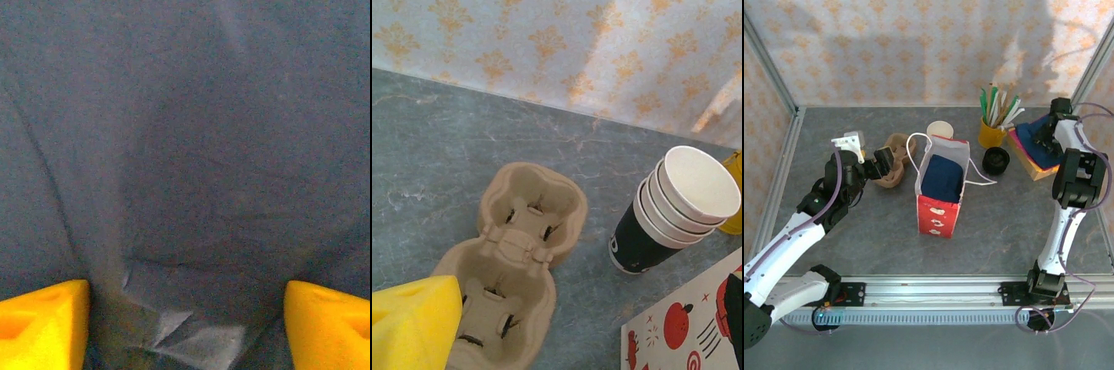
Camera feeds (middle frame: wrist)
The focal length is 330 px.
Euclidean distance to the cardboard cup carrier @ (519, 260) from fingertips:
224 mm
